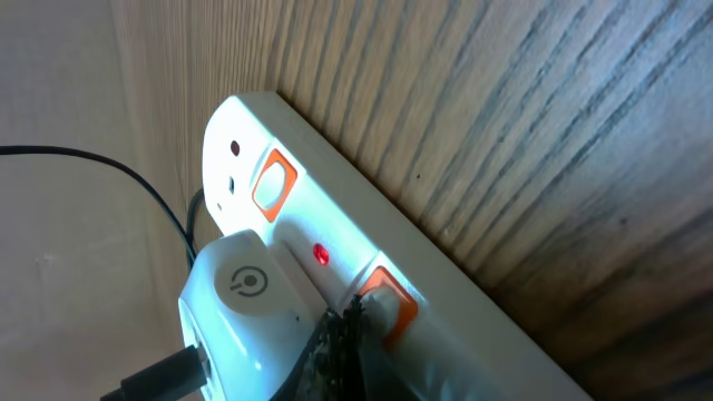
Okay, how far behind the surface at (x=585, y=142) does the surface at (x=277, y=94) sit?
7.8cm.
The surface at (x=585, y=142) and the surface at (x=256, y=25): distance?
12.8cm.
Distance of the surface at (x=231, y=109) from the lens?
13.3cm.
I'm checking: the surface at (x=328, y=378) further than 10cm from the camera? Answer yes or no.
No.
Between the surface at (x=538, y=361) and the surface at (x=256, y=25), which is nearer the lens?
The surface at (x=538, y=361).
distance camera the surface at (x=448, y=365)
8.4cm.
